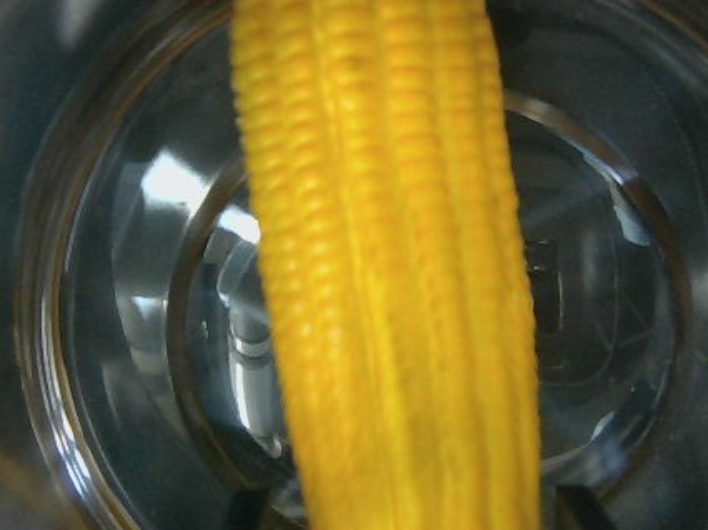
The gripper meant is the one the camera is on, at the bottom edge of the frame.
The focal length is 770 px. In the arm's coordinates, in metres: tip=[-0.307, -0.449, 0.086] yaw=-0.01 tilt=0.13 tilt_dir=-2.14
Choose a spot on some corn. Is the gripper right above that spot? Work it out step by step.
Corn: pixel (365, 52)
Spot straight below the gripper: (408, 527)
Error right in the image ≈ -0.009 m
Error up in the image ≈ 0.096 m
Image right, in the arm's axes = (cos(yaw), sin(yaw)) = (cos(-0.01), sin(-0.01)) = (1.000, -0.010)
Image up, in the arm's axes = (-sin(yaw), cos(yaw)) = (0.010, 1.000)
Move = error right × image right + error up × image up = -0.009 × (1.000, -0.010) + 0.096 × (0.010, 1.000) = (-0.008, 0.096) m
Target = tip + move = (-0.307, -0.449) + (-0.008, 0.096) = (-0.315, -0.353) m
Length of the move = √((-0.008)² + 0.096²) = 0.096 m
Lined up (within 0.02 m)? 0.096 ≥ 0.02, so no
